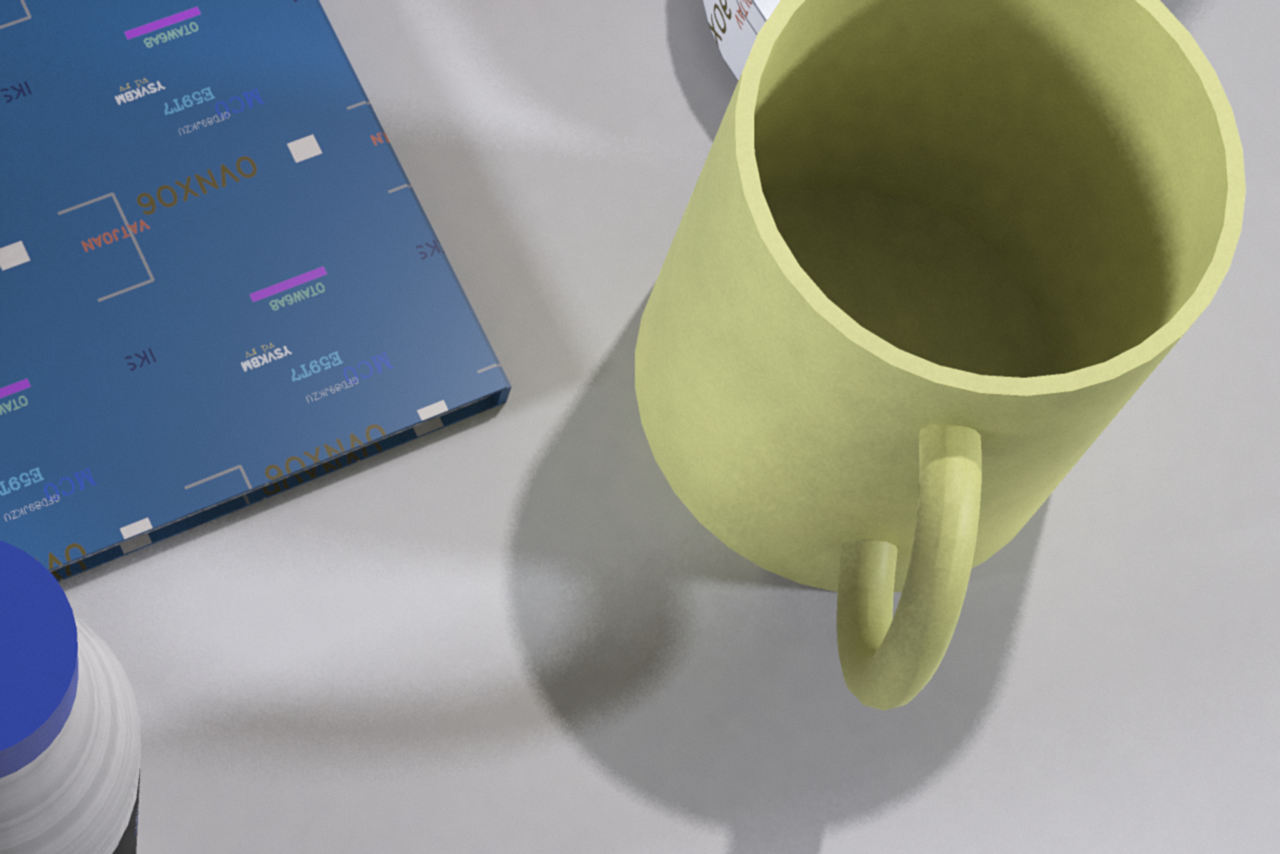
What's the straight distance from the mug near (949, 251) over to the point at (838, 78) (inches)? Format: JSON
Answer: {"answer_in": 2.4}
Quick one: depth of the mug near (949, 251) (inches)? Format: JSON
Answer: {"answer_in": 23.8}
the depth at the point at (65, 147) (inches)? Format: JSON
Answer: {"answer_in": 22.7}
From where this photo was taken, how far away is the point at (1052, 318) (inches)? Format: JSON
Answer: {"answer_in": 23.5}
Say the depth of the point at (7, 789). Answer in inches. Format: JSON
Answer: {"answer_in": 16.2}
